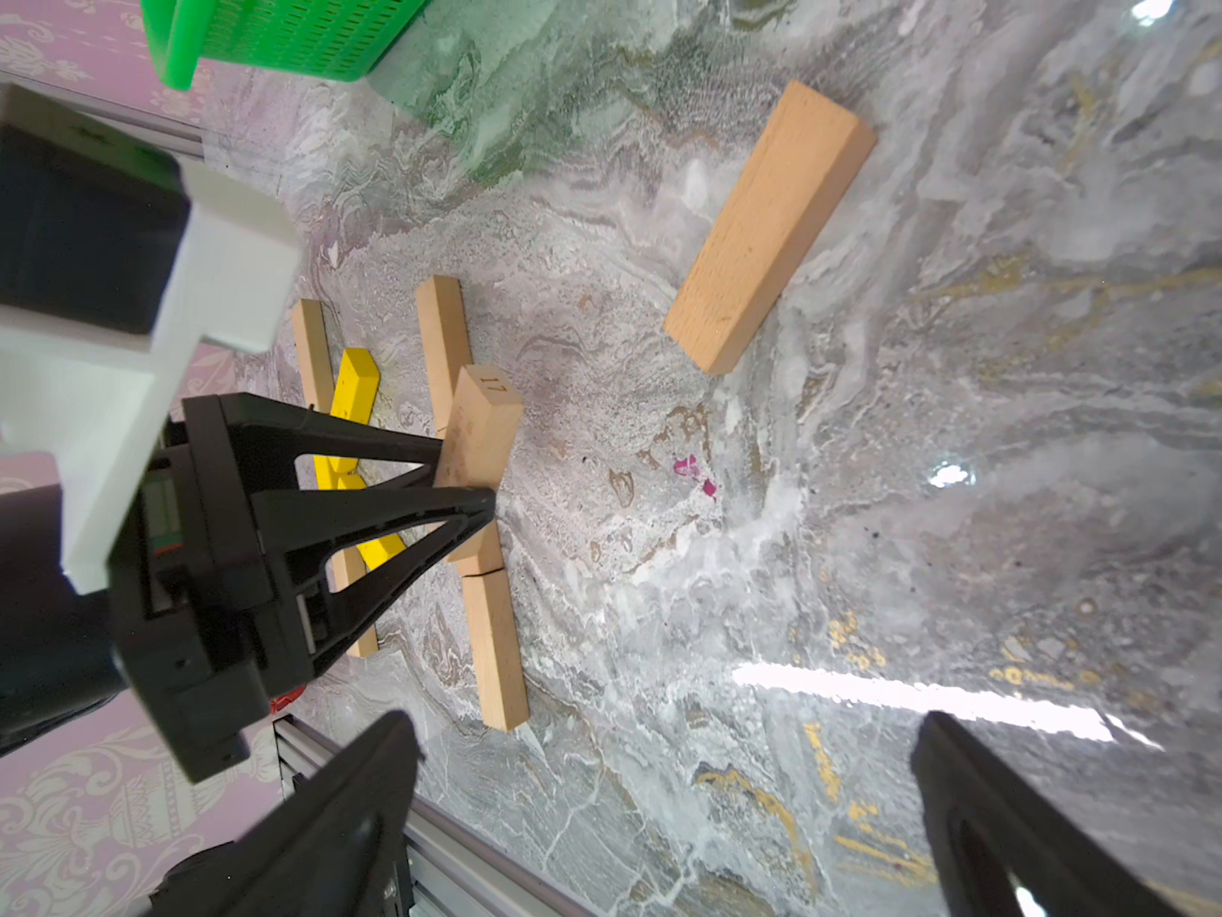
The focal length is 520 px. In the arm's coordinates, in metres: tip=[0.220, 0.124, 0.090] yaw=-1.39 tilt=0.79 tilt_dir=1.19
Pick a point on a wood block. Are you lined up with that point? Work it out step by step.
Wood block: at (813, 147)
Where the gripper would land, going straight down: (837, 613)
Offset right in the picture ≈ -0.002 m
Offset up in the picture ≈ 0.121 m
Picture right, in the arm's axes = (cos(yaw), sin(yaw)) = (cos(-1.39), sin(-1.39)) = (0.180, -0.984)
Picture up, in the arm's axes = (-sin(yaw), cos(yaw)) = (0.984, 0.180)
Move = offset right × picture right + offset up × picture up = -0.002 × (0.180, -0.984) + 0.121 × (0.984, 0.180) = (0.119, 0.024) m
Goal = tip + move = (0.220, 0.124) + (0.119, 0.024) = (0.339, 0.148) m
Length of the move = √(0.119² + 0.024²) = 0.121 m
Lined up (within 0.02 m)? 0.121 ≥ 0.02, so no
